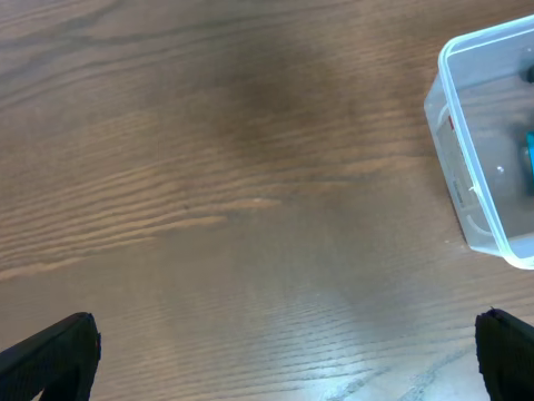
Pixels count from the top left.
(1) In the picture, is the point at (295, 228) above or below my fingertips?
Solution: above
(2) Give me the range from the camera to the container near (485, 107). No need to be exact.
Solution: 37 centimeters
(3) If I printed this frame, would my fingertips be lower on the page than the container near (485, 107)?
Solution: yes
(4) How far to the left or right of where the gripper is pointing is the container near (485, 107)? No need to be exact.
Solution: 19 centimeters right
